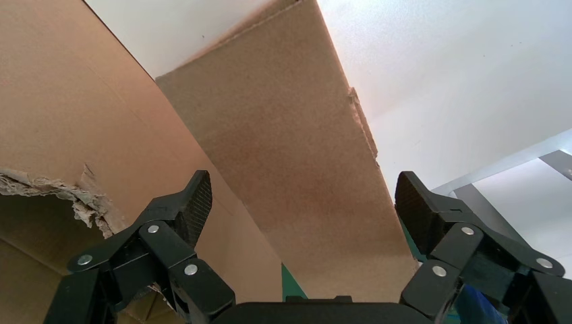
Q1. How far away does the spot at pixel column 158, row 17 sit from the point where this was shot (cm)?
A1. It's roughly 29.3cm from the lens.

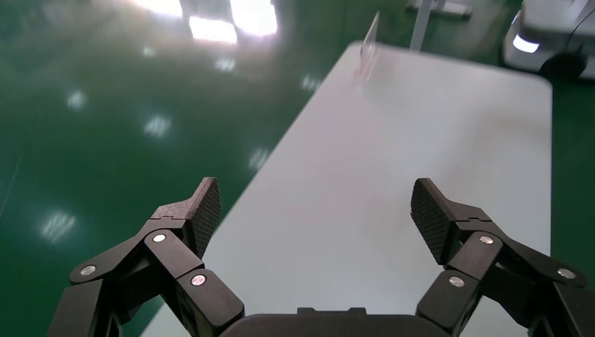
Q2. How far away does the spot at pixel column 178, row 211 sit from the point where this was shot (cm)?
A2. It's roughly 12.3cm from the lens.

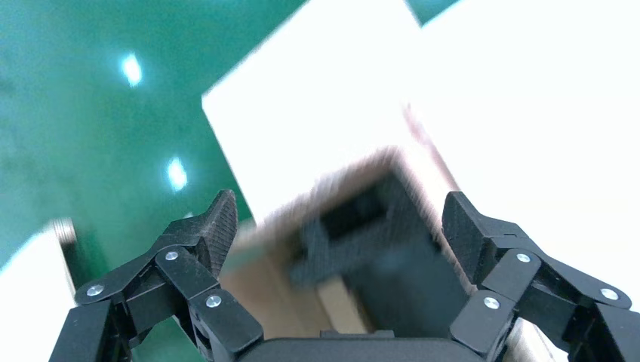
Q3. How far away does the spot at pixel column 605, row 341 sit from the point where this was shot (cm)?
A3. It's roughly 7.9cm from the lens.

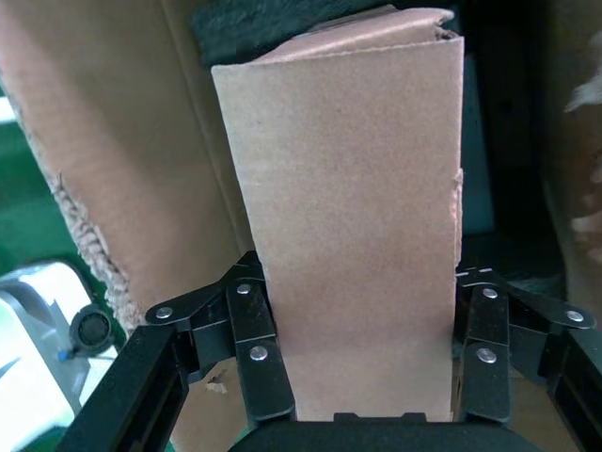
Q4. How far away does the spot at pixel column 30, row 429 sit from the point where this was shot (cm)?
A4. It's roughly 158.6cm from the lens.

